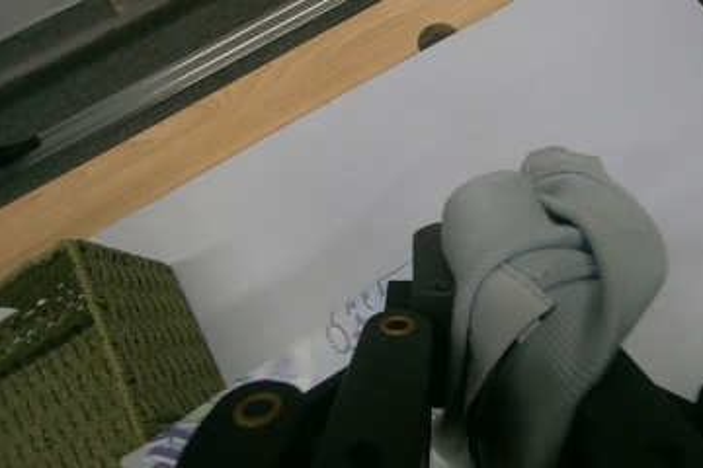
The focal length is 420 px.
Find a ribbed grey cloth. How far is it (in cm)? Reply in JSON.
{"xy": [553, 248], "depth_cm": 7.5}
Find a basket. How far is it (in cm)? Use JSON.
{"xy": [124, 390], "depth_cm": 27.2}
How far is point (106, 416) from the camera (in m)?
0.381
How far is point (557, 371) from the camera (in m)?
0.063
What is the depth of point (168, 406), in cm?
30.3
